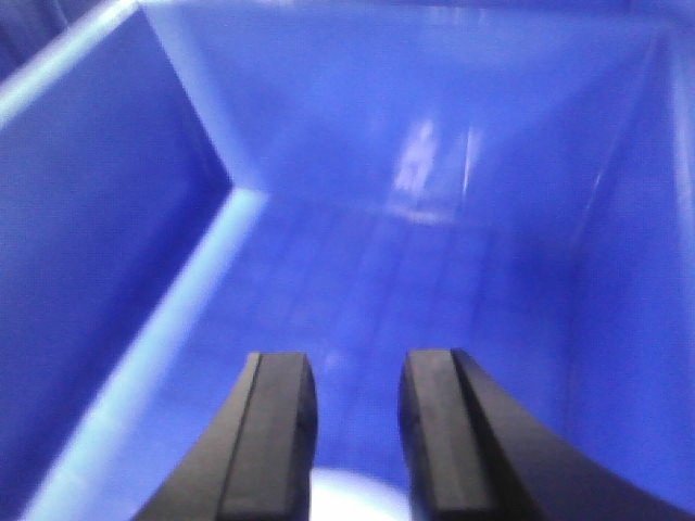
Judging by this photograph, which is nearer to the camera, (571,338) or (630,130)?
(630,130)

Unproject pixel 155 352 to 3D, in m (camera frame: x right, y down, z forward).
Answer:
(-0.138, 0.080, 0.391)

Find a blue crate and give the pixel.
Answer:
(358, 217)

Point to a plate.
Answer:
(350, 494)

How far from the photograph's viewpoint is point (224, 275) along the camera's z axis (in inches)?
17.15

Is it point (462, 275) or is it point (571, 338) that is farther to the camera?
point (462, 275)

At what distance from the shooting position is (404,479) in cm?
32.6

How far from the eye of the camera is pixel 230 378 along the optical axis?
374mm

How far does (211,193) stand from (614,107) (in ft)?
1.04

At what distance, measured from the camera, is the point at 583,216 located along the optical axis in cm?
38.5

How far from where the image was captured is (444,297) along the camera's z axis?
1.321ft

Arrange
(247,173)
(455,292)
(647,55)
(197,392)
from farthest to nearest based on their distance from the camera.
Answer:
(247,173) > (455,292) > (197,392) > (647,55)

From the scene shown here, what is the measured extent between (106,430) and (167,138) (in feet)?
0.70

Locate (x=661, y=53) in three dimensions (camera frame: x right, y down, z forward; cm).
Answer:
(17.0, -10.2, 29.4)

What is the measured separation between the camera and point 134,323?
1.321 ft

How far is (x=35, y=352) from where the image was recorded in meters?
0.34

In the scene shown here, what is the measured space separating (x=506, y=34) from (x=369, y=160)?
0.13 metres

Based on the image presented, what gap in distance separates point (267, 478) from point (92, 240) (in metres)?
0.33

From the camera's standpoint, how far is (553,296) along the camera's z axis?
389 millimetres
